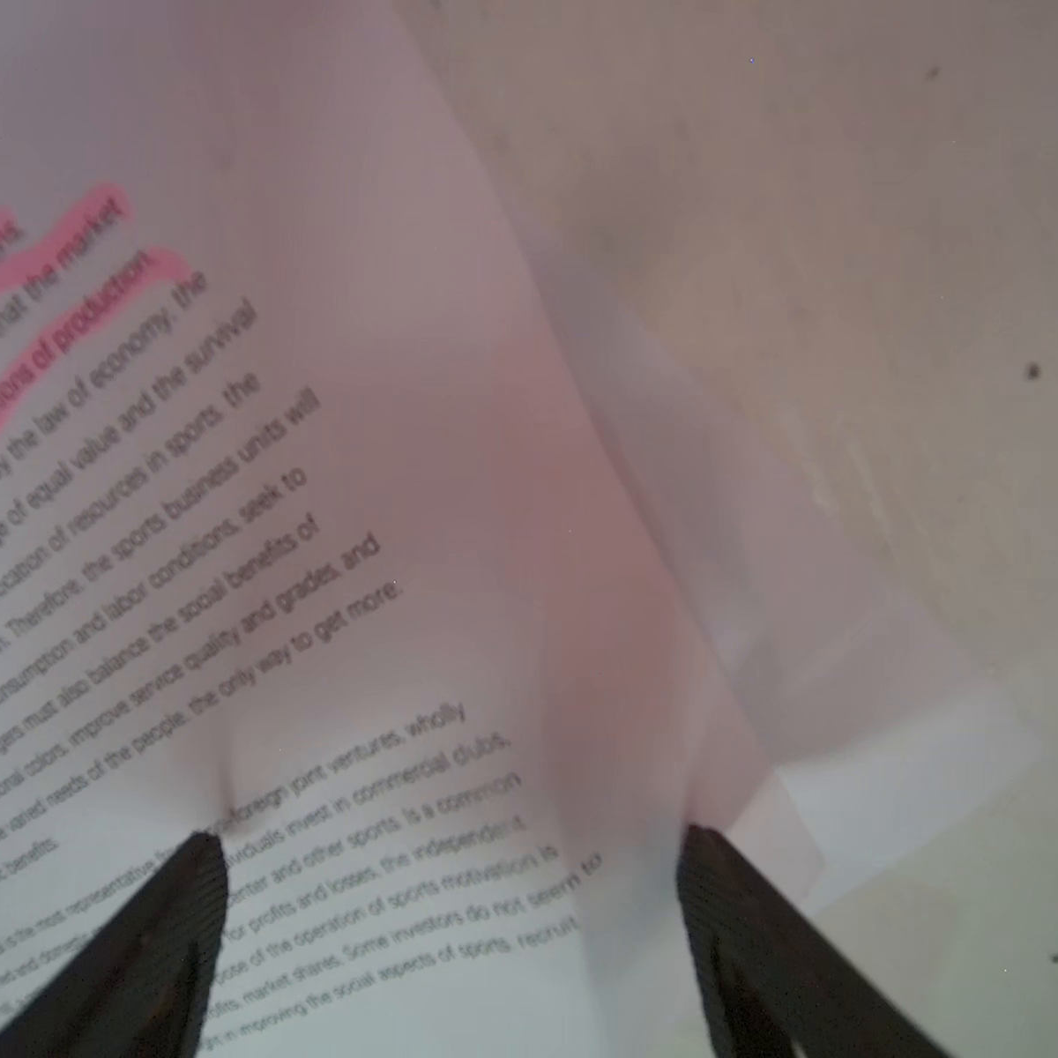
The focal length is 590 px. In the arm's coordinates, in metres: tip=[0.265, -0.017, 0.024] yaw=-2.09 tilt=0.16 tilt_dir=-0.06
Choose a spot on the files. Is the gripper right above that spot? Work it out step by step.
Files: at (181, 550)
Going straight down, the gripper lands at: (449, 791)
Gap right in the picture ≈ -0.043 m
Gap up in the picture ≈ 0.045 m
Picture right, in the arm's axes = (cos(yaw), sin(yaw)) = (cos(-2.09), sin(-2.09)) = (-0.496, -0.868)
Picture up, in the arm's axes = (-sin(yaw), cos(yaw)) = (0.868, -0.496)
Move = gap right × picture right + gap up × picture up = -0.043 × (-0.496, -0.868) + 0.045 × (0.868, -0.496) = (0.060, 0.015) m
New position = tip + move = (0.265, -0.017) + (0.060, 0.015) = (0.325, -0.002) m
Length of the move = √(0.060² + 0.015²) = 0.062 m
Lined up (within 0.02 m)? 0.062 ≥ 0.02, so no
